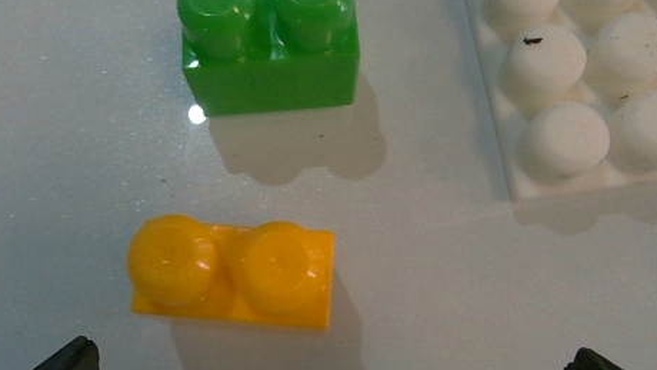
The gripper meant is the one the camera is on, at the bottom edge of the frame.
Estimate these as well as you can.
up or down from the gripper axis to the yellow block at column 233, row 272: down
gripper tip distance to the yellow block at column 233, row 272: 7.9 cm
